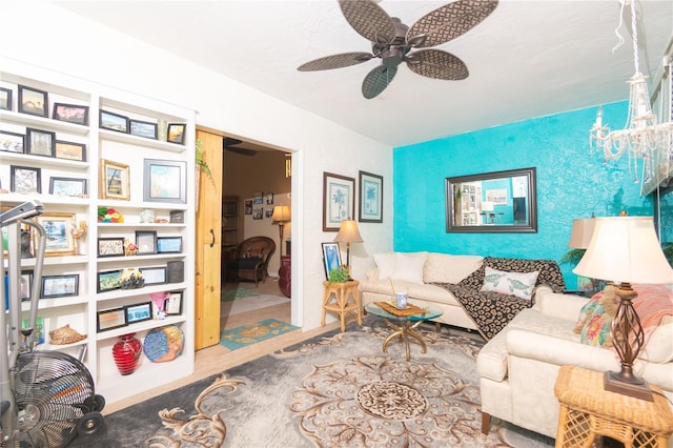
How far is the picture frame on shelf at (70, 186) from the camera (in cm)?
202.0
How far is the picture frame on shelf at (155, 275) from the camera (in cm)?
236.9
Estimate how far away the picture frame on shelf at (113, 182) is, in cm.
222.9
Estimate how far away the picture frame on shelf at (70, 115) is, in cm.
198.2
